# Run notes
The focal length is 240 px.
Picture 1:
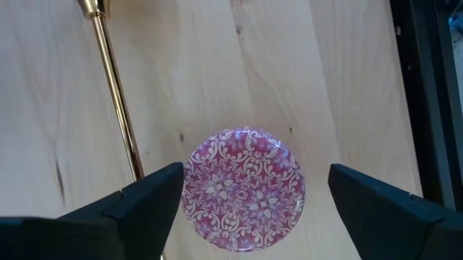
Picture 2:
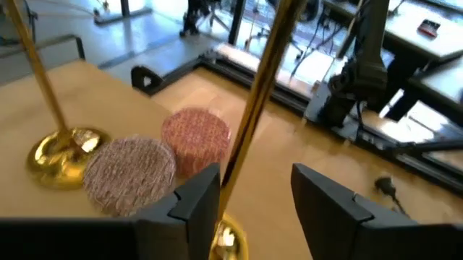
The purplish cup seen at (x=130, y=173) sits 0.102 m from the gripper's fingertips.
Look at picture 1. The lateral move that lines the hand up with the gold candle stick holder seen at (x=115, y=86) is 0.070 m to the left.
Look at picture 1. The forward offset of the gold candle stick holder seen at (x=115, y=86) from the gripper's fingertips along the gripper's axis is 0.023 m.
